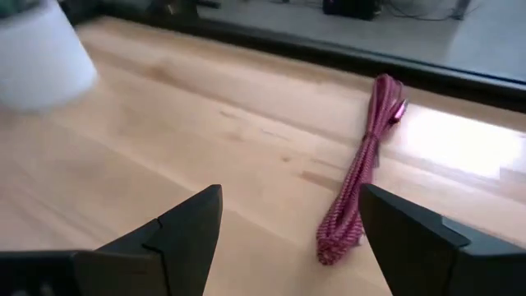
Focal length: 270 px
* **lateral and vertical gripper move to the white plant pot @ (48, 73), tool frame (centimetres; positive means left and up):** 20.7, 3.5
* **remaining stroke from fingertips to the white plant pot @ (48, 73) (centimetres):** 14.5
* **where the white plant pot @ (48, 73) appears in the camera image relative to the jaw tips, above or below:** above
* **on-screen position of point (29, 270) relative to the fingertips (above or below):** below
